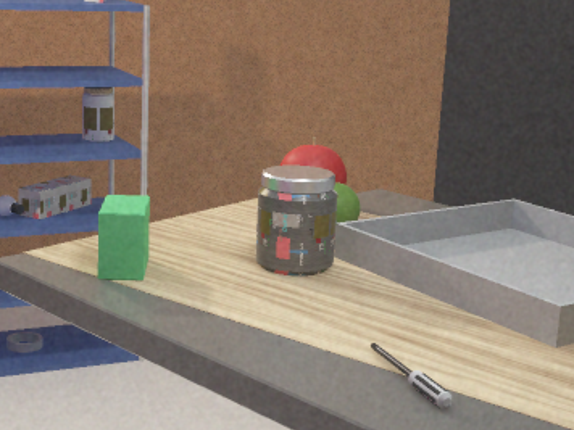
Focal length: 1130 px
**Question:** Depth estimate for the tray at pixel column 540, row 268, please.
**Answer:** 1155 mm

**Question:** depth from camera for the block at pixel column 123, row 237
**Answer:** 1046 mm

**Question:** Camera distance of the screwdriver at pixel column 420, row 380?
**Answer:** 821 mm

